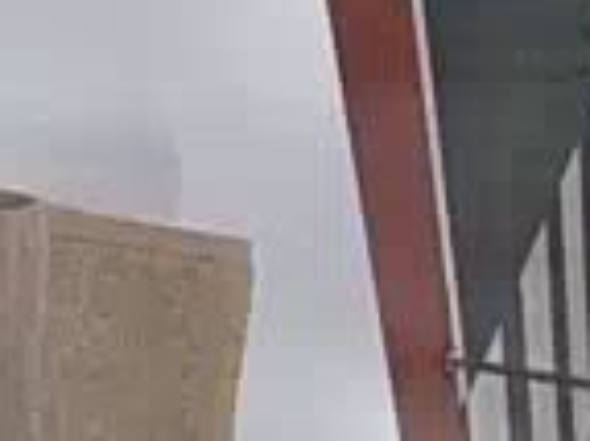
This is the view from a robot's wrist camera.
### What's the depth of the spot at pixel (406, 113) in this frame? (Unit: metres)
around 3.131 m

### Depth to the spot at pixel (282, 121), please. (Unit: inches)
around 19.4 in

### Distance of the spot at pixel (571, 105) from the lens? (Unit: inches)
around 217.0 in

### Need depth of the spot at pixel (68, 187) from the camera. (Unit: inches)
around 13.7 in

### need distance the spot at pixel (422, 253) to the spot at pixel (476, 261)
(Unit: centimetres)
around 63.9 cm

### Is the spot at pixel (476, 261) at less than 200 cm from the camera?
no

